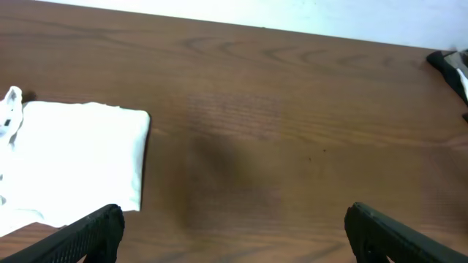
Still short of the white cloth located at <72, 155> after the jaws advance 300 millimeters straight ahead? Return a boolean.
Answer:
false
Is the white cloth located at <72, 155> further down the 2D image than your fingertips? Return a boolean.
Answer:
false
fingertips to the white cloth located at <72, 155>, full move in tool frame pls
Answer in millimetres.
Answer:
234 millimeters to the left; 107 millimeters down; 216 millimeters forward
